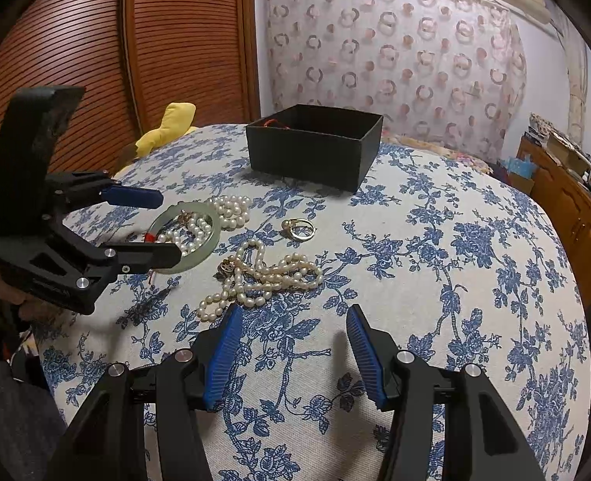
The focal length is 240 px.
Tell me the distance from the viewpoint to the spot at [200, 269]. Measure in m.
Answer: Its depth is about 0.167 metres.
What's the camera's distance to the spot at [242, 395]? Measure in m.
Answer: Maybe 0.103 metres.
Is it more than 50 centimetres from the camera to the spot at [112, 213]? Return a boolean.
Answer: False
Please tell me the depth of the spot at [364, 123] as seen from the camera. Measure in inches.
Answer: 11.3 inches from the camera.
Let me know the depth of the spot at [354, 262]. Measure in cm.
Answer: 16.8 centimetres from the camera.
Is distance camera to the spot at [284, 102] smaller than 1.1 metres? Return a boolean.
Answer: False
